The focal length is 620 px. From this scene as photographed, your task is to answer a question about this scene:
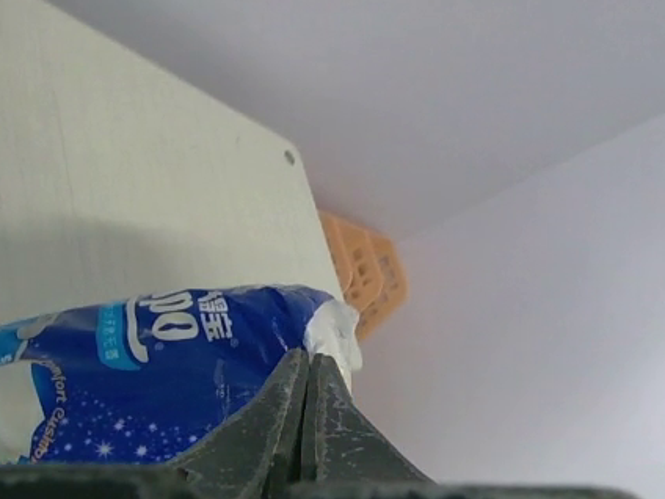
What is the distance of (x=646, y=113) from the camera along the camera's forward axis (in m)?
0.685

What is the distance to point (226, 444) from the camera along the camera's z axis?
3.20 inches

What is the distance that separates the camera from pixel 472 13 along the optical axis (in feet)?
1.532

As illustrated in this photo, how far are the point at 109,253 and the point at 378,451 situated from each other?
0.754 ft

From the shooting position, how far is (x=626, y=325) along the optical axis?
692 millimetres

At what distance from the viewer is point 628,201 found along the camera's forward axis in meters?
0.713

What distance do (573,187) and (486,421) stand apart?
0.307 meters

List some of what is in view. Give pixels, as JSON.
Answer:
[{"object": "roll", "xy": [105, 391]}]

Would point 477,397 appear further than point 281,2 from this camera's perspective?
Yes

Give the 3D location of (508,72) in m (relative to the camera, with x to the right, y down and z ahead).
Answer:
(0.156, -0.155, 0.551)

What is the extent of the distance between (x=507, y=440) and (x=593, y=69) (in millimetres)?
433

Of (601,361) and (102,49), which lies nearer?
(102,49)

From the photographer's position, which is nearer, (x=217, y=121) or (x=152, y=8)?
(x=152, y=8)

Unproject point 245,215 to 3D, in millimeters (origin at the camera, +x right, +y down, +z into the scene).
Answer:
(-56, -21, 402)

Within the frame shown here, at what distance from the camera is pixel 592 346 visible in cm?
70.8

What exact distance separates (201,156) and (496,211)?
499 mm

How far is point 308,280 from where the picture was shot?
43.6 centimetres

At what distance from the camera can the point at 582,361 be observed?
710 mm
